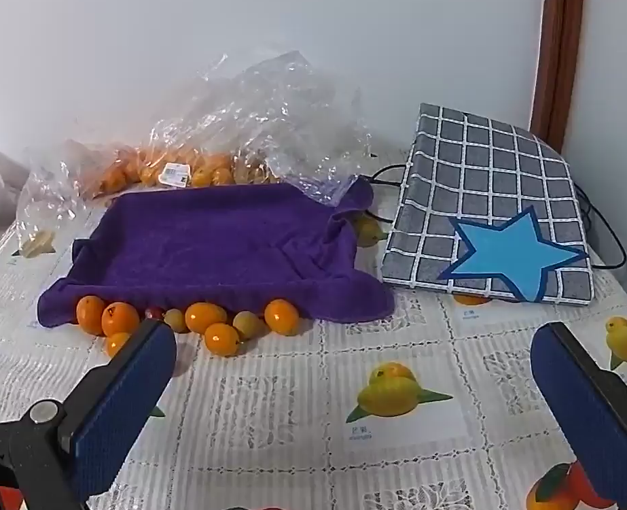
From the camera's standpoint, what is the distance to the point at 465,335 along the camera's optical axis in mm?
381

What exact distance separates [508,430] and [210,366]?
0.269 metres

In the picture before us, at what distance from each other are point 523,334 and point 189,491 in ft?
1.090

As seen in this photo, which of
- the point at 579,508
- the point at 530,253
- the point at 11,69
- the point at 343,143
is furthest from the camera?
the point at 11,69

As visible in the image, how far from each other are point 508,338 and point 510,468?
140 mm

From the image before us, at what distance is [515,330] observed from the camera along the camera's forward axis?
0.377 metres

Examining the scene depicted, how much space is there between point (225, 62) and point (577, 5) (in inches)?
23.39

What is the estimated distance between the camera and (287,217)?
0.559 metres

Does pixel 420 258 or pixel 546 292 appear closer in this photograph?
pixel 546 292

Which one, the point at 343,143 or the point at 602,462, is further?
the point at 343,143

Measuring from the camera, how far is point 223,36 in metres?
0.605

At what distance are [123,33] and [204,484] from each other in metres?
0.672

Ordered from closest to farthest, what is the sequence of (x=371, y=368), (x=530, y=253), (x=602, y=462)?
(x=602, y=462) → (x=371, y=368) → (x=530, y=253)

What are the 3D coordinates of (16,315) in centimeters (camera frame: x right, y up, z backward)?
(-38.0, -8.9, -43.4)

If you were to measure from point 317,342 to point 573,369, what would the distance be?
328 mm

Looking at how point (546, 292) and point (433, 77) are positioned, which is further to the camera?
point (433, 77)

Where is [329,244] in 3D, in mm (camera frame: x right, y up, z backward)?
(19, 12, -490)

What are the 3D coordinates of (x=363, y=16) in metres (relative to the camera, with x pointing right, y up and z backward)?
(0.074, 0.374, -0.583)

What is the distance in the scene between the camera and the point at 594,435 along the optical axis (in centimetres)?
6.7

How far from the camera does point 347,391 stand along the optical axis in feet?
1.151

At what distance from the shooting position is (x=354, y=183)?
53.9cm

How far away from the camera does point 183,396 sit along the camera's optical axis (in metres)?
0.356

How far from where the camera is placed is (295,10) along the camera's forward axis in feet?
1.898
